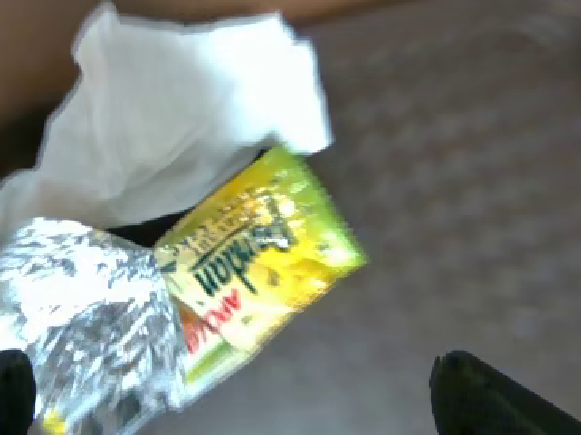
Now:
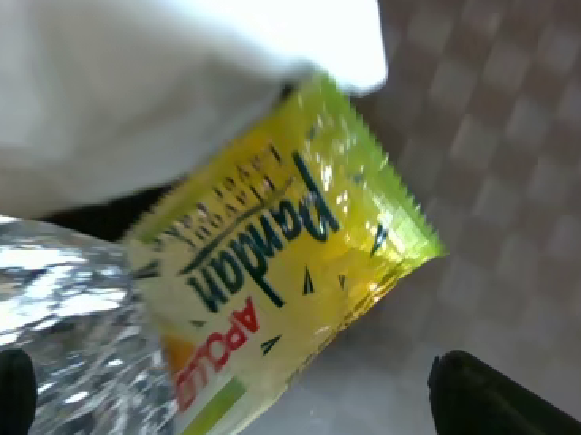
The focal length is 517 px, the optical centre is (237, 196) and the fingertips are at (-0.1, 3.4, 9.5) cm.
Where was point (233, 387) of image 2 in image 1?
[224, 346]
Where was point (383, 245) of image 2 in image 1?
[327, 257]
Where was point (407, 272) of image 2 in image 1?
[344, 275]
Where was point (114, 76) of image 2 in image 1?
[151, 140]
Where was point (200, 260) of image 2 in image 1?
[202, 262]
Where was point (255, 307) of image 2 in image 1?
[238, 294]
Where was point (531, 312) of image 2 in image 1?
[428, 304]
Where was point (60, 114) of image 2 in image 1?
[116, 164]
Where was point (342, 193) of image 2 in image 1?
[298, 220]
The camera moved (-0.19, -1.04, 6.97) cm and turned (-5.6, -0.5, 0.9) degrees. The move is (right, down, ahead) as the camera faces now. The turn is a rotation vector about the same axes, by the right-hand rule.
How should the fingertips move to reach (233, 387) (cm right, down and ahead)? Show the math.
Same point in image 1: (224, 346)
Lens distortion: small
With the camera's turn undone = (224, 346) rotated by (5.6, 0.5, -0.9) degrees = (231, 293)
Shift in y = 293 − 387 = -94 px
Pixels from centre = 293 − 196 = 97 px
Depth = (focal length × move down − pixels from centre × move ahead) ÷ shift = (517 × (-1.04) − 97 × 6.97) ÷ (-94) = (-537.68 − 676.09) ÷ (-94) = -1213.77 ÷ (-94) = 12.9 cm
Right of the camera = (x − centre x) × depth ÷ focal length = (233 − 237) × 12.9 ÷ 517 = -0.1 cm
Down from the camera = (y − centre y) × depth ÷ focal length = (387 − 196) × 12.9 ÷ 517 = 4.8 cm
Offset = (right, down, depth) − fingertips = (-0.1, 4.8, 12.9) − (-0.1, 3.4, 9.5) = (0.0, 1.4, 3.4) cm
Would the fingertips close on that exact spot? no
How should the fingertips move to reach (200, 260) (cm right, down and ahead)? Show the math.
Same point in image 1: (202, 262)
Lens distortion: small
With the camera's turn undone = (202, 262) rotated by (5.6, 0.5, -0.9) degrees = (207, 212)
Shift in y = 212 − 260 = -48 px
Pixels from centre = 212 − 196 = 16 px
Depth = (focal length × move down − pixels from centre × move ahead) ÷ shift = (517 × (-1.04) − 16 × 6.97) ÷ (-48) = (-537.68 − 111.52) ÷ (-48) = -649.2 ÷ (-48) = 13.5 cm
Right of the camera = (x − centre x) × depth ÷ focal length = (200 − 237) × 13.5 ÷ 517 = -1.0 cm
Down from the camera = (y − centre y) × depth ÷ focal length = (260 − 196) × 13.5 ÷ 517 = 1.7 cm
Offset = (right, down, depth) − fingertips = (-1.0, 1.7, 13.5) − (-0.1, 3.4, 9.5) = (-0.9, -1.7, 4.0) cm
Would the fingertips close on that exact spot? no
